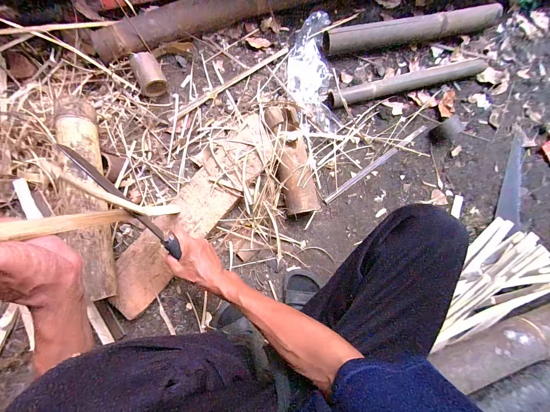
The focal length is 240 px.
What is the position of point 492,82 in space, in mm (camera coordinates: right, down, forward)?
(673, -385, 739)

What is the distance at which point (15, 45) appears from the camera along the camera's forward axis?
2.021 feet

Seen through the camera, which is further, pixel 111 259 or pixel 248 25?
pixel 248 25

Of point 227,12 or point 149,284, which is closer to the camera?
point 149,284

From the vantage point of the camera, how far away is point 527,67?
77.0 centimetres

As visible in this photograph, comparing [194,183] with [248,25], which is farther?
[248,25]

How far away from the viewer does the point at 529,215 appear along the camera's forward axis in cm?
73.4

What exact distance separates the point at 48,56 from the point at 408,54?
1.034 meters

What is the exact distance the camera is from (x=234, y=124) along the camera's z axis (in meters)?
0.639

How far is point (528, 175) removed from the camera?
748 mm

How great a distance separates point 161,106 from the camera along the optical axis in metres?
0.651

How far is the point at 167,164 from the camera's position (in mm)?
633

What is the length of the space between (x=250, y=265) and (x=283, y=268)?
89 mm

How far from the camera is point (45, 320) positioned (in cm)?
22.3

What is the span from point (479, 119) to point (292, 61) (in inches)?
23.87

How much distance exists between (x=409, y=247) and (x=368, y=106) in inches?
20.04

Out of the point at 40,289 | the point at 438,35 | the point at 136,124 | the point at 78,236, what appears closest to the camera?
the point at 40,289

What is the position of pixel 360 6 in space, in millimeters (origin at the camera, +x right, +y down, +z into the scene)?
(261, -612, 728)

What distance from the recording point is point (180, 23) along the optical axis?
63.5 centimetres

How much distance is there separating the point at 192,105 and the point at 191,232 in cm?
35.3

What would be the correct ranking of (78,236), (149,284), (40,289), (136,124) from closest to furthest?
(40,289), (78,236), (149,284), (136,124)

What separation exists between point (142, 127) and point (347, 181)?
0.575m

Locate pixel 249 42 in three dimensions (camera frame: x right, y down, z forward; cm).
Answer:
(-7.3, -47.2, 68.6)
